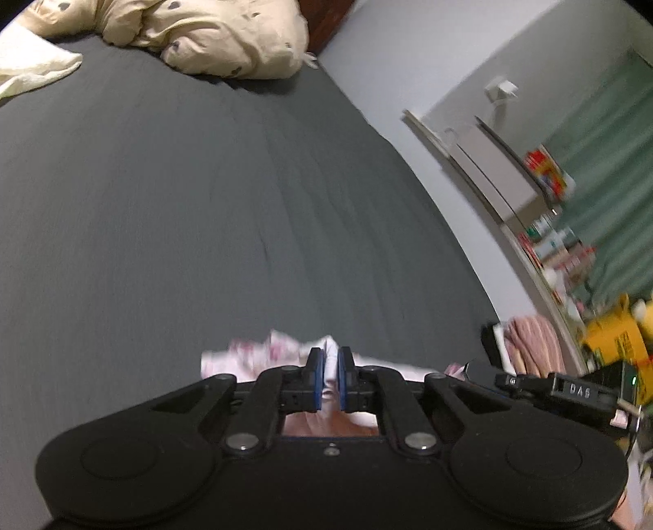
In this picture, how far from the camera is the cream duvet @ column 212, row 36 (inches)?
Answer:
14.7 inches.
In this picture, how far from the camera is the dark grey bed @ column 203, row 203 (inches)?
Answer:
10.9 inches.
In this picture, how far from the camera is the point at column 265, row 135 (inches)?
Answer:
17.8 inches.
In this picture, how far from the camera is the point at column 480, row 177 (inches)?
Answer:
28.2 inches.
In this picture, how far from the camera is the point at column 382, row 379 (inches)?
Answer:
3.8 inches.
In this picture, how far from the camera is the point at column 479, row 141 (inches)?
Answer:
28.2 inches.
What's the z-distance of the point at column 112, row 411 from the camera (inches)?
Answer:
5.1 inches.
